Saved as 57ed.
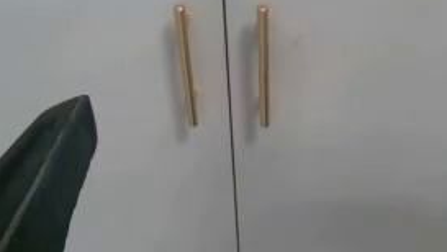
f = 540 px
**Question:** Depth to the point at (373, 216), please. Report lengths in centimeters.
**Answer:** about 72.9 cm

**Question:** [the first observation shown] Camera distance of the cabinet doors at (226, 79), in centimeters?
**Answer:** about 60.0 cm

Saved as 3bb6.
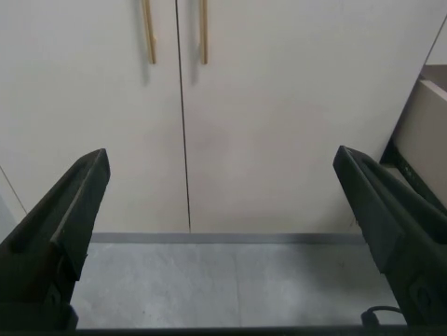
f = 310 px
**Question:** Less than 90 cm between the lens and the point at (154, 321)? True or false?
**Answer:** true

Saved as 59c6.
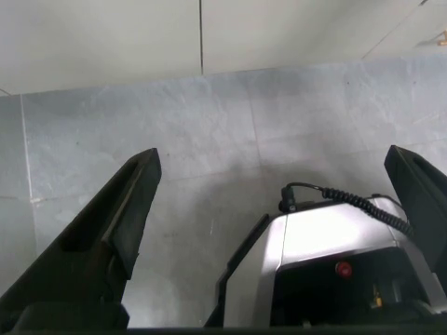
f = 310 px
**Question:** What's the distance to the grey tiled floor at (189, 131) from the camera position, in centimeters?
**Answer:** about 79.8 cm

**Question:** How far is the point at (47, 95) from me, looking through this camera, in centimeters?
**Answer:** about 78.0 cm

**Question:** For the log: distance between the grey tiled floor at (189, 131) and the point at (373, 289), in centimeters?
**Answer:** about 55.3 cm

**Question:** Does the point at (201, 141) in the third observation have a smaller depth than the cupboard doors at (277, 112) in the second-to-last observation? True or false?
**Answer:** false

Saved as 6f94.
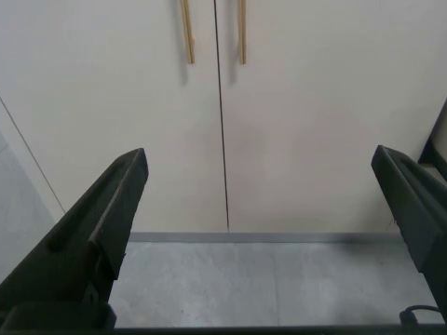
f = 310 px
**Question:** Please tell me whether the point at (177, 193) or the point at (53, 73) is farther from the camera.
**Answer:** the point at (177, 193)

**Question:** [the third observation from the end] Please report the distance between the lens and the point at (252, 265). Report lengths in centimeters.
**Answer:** about 83.0 cm

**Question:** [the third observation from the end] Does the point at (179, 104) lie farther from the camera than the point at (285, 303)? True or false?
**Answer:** false

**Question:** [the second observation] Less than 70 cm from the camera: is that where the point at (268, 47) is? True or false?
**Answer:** true

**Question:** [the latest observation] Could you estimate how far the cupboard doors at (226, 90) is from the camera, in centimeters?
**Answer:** about 53.8 cm

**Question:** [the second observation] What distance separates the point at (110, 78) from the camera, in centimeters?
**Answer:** about 50.9 cm

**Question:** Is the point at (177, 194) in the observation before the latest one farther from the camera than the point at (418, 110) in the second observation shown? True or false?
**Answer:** true

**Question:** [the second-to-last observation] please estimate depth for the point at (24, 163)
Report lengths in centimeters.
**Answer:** about 74.3 cm

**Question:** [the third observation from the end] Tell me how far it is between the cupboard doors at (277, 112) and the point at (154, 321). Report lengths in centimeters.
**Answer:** about 55.5 cm

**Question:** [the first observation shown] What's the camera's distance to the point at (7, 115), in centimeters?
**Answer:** about 65.0 cm

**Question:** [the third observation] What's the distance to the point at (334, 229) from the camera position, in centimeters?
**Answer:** about 53.7 cm

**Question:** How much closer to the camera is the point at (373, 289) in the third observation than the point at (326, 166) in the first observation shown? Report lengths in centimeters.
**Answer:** 14.8 cm

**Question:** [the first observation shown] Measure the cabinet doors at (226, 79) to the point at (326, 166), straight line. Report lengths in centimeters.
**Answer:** about 18.0 cm

